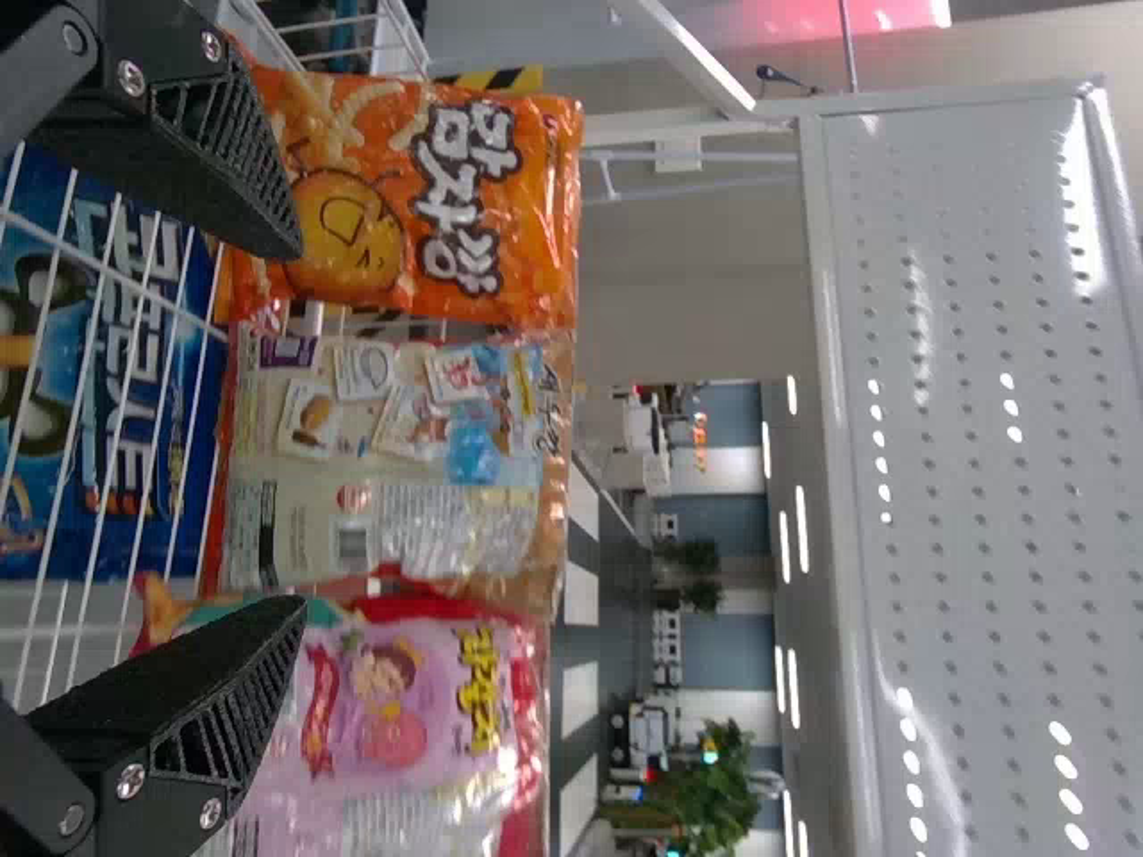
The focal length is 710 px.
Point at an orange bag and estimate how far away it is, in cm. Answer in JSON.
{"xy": [438, 191], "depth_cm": 42.8}
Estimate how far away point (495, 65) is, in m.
1.996
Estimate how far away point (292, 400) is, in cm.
36.6
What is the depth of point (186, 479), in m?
0.420
